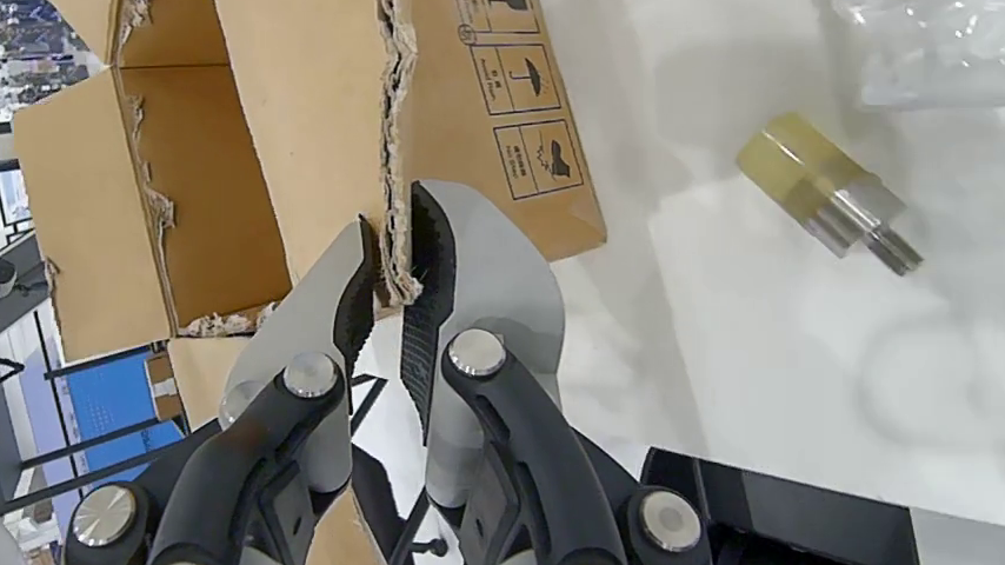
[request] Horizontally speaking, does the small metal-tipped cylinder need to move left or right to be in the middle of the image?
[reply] left
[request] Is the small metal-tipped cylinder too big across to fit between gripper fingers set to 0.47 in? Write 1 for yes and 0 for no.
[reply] 1
